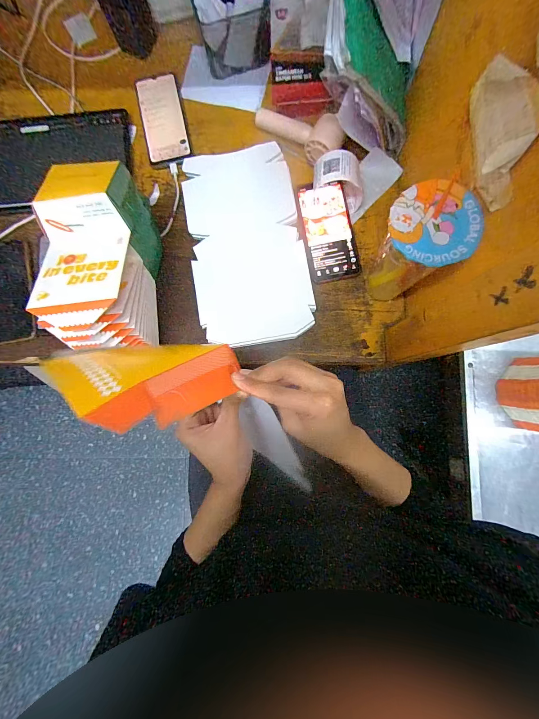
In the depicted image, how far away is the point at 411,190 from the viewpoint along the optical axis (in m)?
0.298

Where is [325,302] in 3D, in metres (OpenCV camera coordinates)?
(0.089, -0.092, 0.471)

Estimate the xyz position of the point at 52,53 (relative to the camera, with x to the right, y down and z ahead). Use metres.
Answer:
(-0.387, -0.547, 0.523)

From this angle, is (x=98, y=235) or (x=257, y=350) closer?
(x=98, y=235)

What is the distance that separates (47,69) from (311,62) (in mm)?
472

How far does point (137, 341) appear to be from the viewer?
406 mm

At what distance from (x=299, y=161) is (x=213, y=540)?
566mm

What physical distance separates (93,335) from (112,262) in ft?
0.304

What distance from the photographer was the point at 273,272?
1.569ft

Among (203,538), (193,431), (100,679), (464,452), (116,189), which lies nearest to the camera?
(100,679)

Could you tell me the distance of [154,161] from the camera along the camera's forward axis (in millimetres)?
505

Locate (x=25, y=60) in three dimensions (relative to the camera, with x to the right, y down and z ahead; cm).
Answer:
(-42.6, -52.3, 51.1)

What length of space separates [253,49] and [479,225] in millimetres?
484

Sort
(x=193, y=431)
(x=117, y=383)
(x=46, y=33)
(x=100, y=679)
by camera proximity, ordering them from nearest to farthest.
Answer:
(x=100, y=679) → (x=117, y=383) → (x=193, y=431) → (x=46, y=33)

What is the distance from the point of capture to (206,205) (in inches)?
19.18

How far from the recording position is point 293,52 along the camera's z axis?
0.448 meters

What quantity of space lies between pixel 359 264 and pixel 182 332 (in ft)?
1.035

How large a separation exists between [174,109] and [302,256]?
0.342 meters

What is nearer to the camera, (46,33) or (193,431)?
(193,431)

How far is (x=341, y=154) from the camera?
442 millimetres

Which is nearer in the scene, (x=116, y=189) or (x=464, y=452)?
(x=116, y=189)

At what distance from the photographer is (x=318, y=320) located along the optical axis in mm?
472

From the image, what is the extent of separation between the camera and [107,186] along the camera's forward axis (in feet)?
1.156
